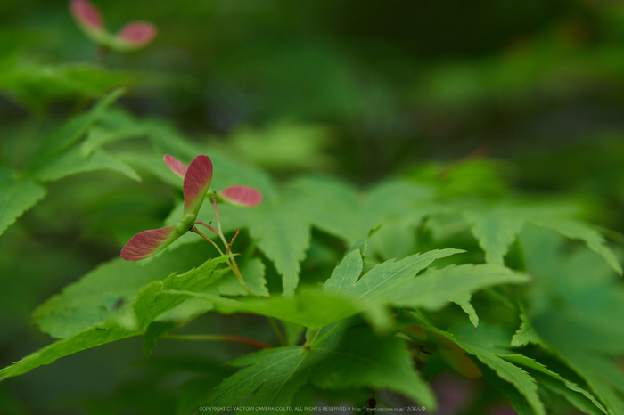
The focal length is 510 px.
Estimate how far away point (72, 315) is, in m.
0.123
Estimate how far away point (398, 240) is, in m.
0.156
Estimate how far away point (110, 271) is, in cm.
13.3
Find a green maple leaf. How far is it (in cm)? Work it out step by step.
Position in the image: (323, 370)
Edge pixels: (205, 398), (410, 359)
Size in pixels = sqrt((410 - 205)**2 + (398 - 359)**2) = 209 px
True size ~ 4.3 cm
Depth = focal length * true size / size in pixels = 510 * 4.3 / 209 = 10.5 cm
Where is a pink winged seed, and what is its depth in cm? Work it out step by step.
Position in the image: (196, 183)
Edge pixels: (189, 212), (203, 155)
Size in pixels = sqrt((203 - 189)**2 + (212 - 155)**2) = 59 px
True size ~ 1.2 cm
Depth = focal length * true size / size in pixels = 510 * 1.2 / 59 = 10.4 cm
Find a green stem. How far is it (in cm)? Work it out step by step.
Position in the image: (234, 266)
Edge pixels: (211, 199), (283, 345)
Size in pixels = sqrt((283 - 211)**2 + (345 - 199)**2) = 163 px
True size ~ 4.0 cm
Depth = focal length * true size / size in pixels = 510 * 4.0 / 163 = 12.5 cm
